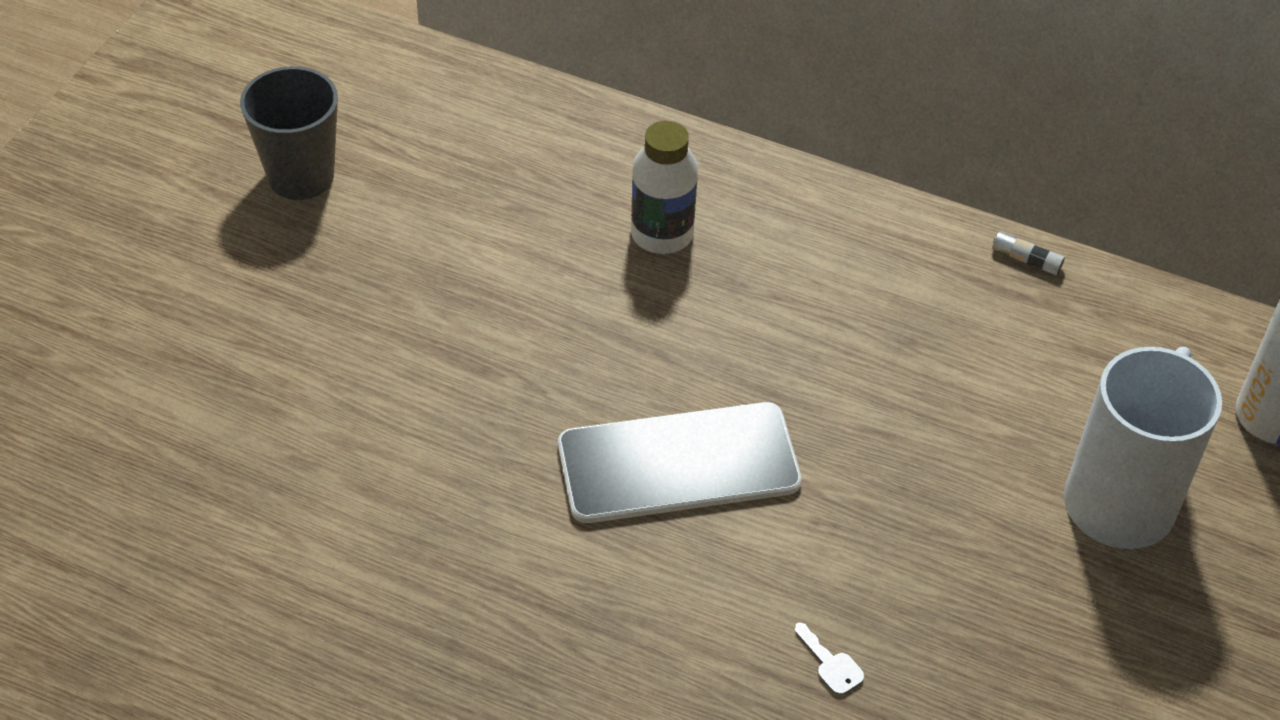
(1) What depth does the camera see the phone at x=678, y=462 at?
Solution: 4.1 feet.
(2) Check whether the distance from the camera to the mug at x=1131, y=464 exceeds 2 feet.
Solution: Yes.
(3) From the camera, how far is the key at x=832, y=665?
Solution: 3.8 feet.
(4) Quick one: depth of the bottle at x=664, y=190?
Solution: 4.3 feet.
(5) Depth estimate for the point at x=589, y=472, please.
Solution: 4.1 feet.
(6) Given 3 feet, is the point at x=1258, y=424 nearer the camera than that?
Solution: No.
